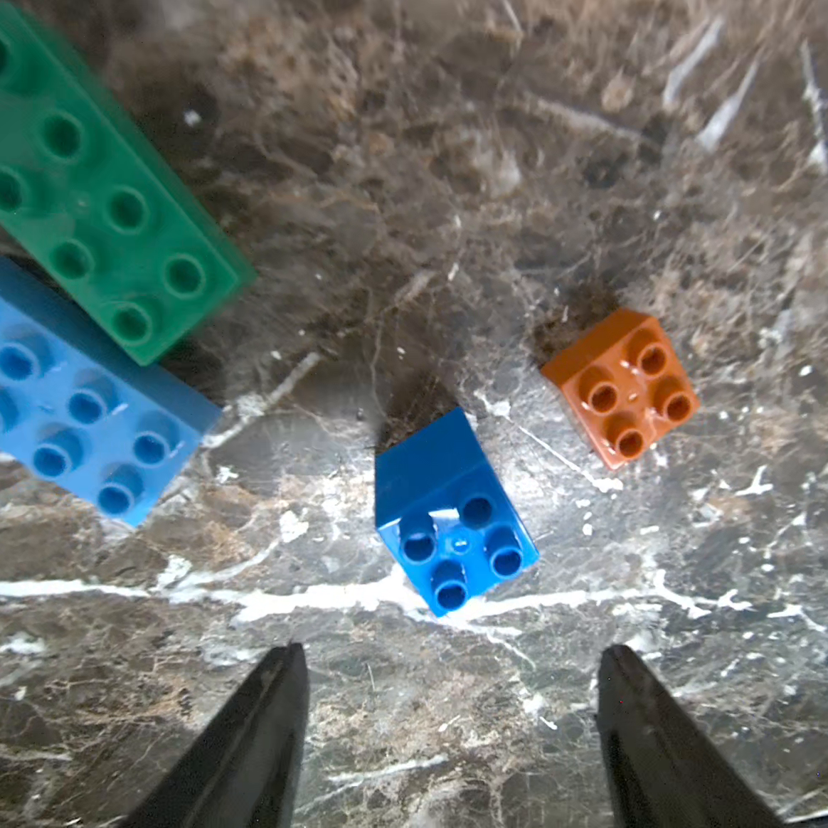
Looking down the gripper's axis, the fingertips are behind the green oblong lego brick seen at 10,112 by 5 centimetres.
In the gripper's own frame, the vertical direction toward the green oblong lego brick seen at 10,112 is up.
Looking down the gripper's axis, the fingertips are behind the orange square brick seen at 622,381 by 6 centimetres.
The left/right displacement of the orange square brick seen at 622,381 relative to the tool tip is 5 centimetres right.
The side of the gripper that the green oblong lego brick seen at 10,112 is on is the left.
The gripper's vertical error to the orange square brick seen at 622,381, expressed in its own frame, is 3 centimetres up.
